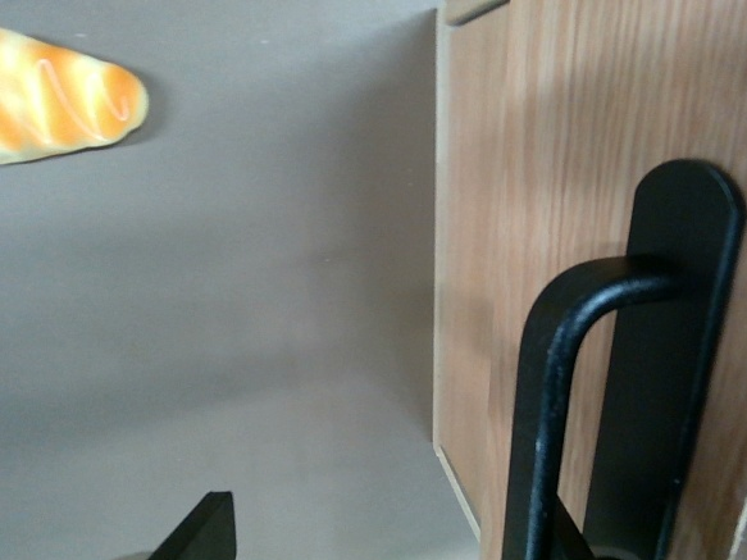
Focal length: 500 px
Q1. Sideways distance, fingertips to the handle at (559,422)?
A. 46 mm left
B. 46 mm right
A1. B

